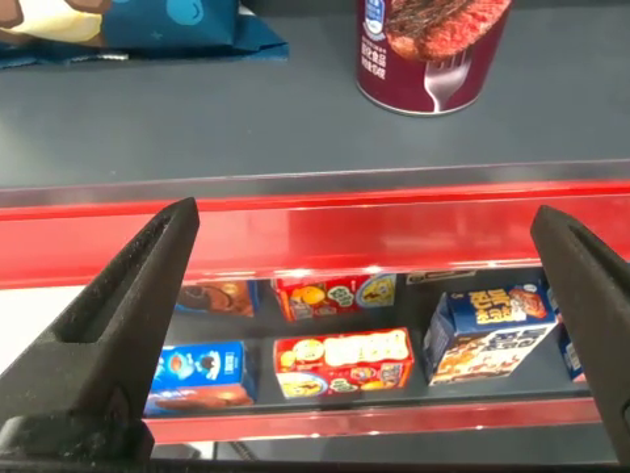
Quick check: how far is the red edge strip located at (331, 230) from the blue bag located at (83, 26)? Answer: 15.8 cm.
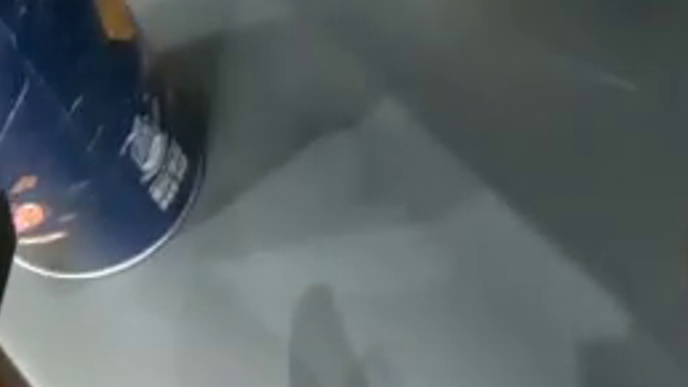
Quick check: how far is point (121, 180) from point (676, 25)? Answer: 17.8 cm.
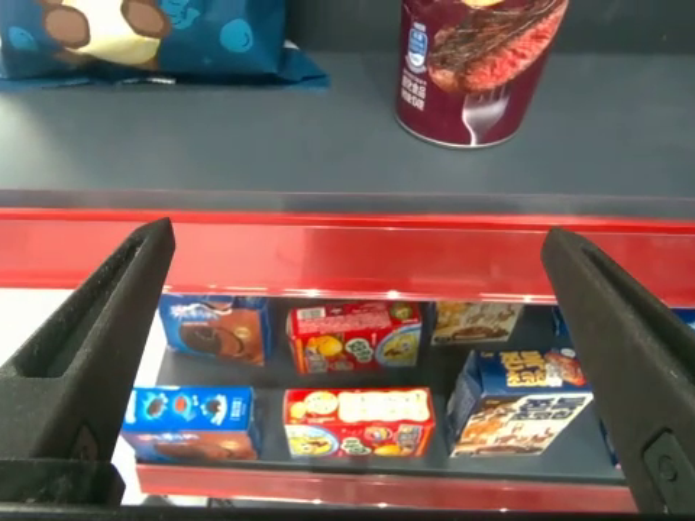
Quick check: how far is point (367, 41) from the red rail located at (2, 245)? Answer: 23.7 cm.
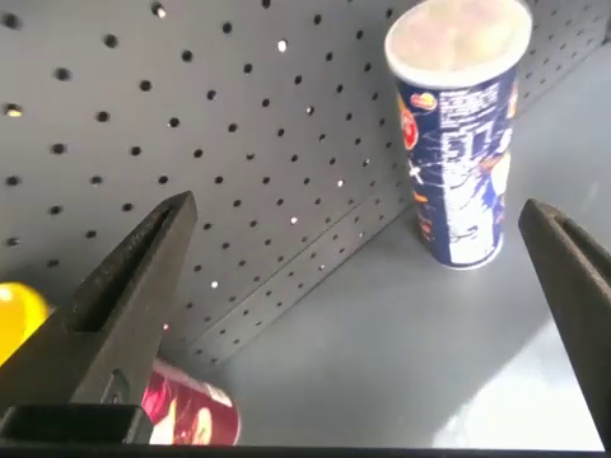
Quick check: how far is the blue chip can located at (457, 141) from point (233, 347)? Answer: 25.1 cm.
